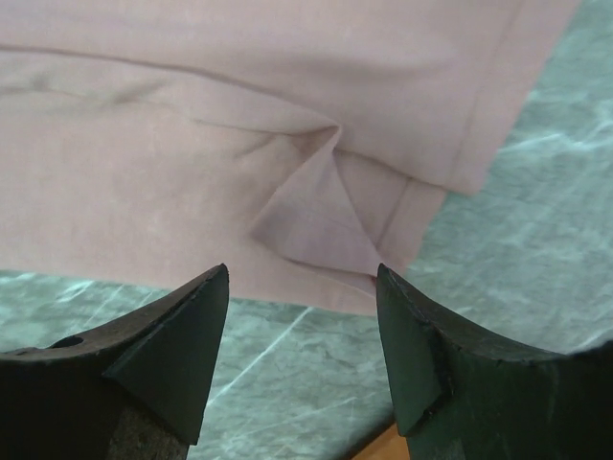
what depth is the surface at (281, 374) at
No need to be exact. 10 in
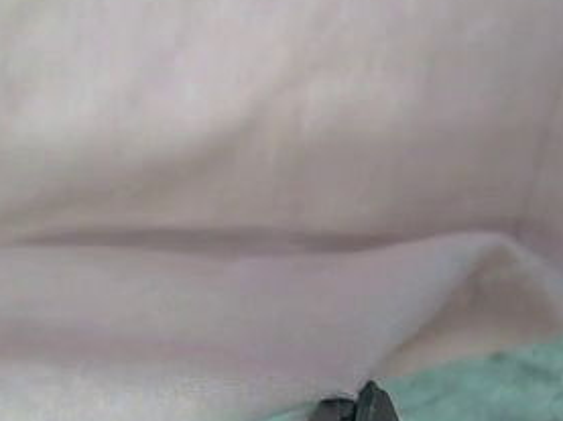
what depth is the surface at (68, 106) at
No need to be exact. 9 in
